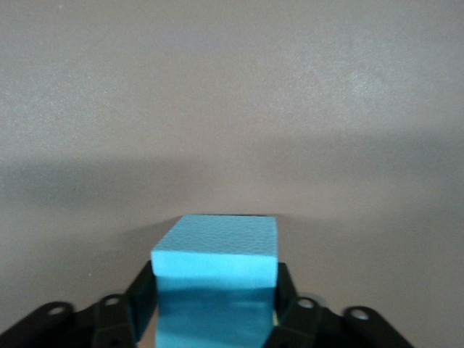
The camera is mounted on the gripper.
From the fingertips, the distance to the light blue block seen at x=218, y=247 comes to 42 mm.
